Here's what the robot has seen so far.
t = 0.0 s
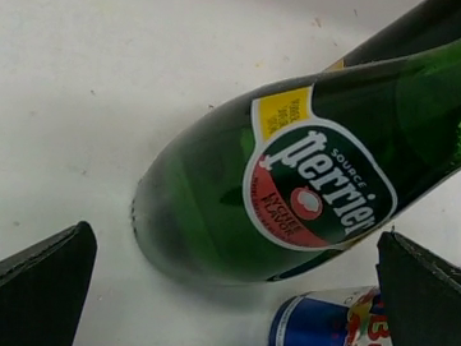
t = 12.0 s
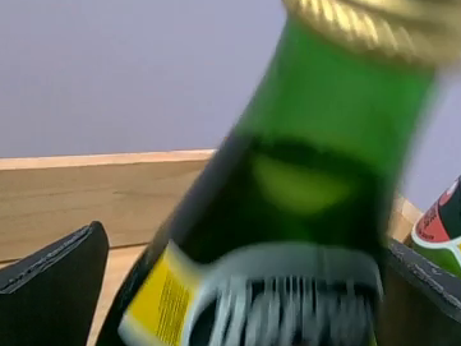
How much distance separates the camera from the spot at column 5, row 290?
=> Roughly 9.6 centimetres.
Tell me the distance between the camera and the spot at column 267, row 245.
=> It's roughly 10.2 centimetres from the lens.
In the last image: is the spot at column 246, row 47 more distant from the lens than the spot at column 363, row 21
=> yes
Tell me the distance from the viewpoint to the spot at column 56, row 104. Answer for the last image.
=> I'd say 37.0 centimetres.
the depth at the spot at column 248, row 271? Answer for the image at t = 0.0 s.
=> Estimated at 16.8 centimetres.
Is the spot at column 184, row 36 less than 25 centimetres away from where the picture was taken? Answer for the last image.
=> no
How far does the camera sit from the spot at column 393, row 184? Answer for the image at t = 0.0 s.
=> It's roughly 12.0 centimetres from the lens.
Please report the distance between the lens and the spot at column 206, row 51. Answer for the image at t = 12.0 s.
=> About 39.1 centimetres from the camera.
